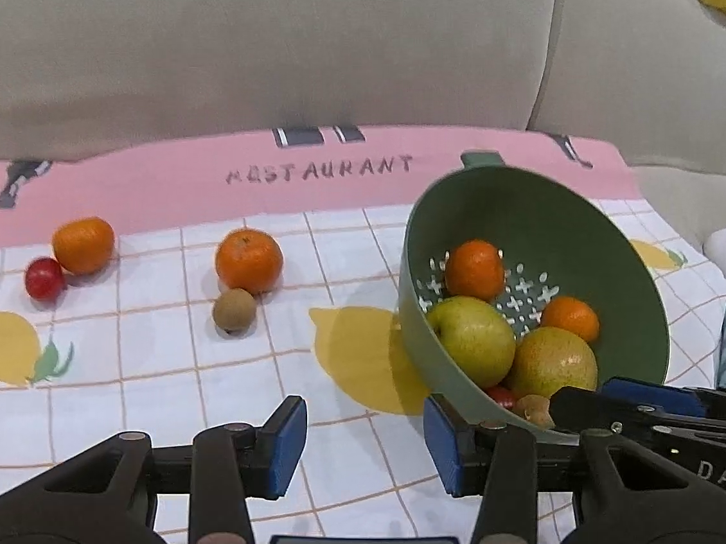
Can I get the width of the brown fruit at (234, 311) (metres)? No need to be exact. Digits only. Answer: 0.03
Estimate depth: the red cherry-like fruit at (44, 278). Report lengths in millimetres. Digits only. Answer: 266
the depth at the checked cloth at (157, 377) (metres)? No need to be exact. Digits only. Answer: 0.27
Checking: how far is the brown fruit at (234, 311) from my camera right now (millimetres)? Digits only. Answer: 286
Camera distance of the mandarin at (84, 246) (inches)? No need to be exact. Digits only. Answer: 11
